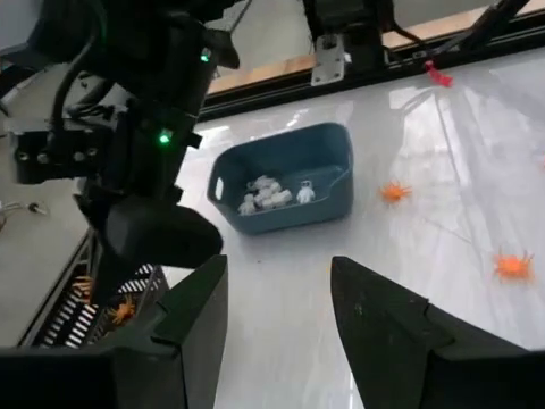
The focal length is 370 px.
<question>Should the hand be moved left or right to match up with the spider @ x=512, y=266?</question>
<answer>right</answer>
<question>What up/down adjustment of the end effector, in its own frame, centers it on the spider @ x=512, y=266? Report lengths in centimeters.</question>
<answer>8.4cm down</answer>
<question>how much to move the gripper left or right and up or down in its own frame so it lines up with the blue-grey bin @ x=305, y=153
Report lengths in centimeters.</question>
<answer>5.8cm to the right, 3.3cm down</answer>
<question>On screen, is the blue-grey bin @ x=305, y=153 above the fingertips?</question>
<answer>yes</answer>
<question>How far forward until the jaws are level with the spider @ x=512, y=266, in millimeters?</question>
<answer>156mm</answer>
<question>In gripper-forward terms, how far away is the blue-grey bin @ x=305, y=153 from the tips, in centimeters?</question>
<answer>33.4cm</answer>
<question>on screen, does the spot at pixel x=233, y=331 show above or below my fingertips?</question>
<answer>below</answer>
